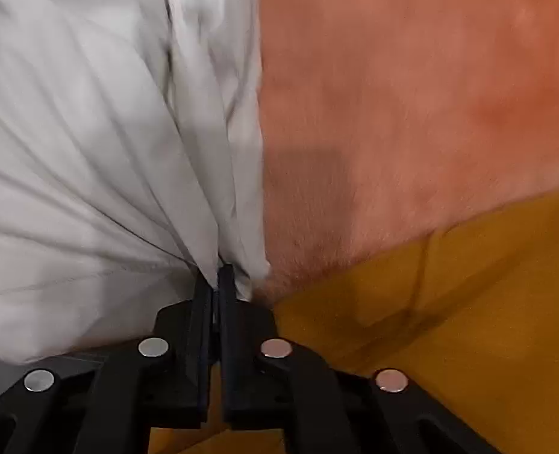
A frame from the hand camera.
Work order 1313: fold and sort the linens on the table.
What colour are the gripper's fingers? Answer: The gripper's fingers are black.
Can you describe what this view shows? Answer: A black two-fingered gripper with round metallic fasteners reaches in from the bottom of the view, with its tips at the edge of a wrinkled white cloth. To the right are a reddish-orange surface and a mustard-yellow one, both of which look like fabric.
depth from camera for the spot at pixel column 353, row 167
Give it in cm. Answer: about 14.0 cm
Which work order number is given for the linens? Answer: Work order 1313
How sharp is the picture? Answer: Somewhat soft and blurry
Tell me how much more distant the spot at pixel column 387, row 99 is than the spot at column 48, row 123. Give it in cm. Answer: about 2.9 cm
distance camera the spot at pixel column 479, row 126
Give it in cm. Answer: about 12.9 cm
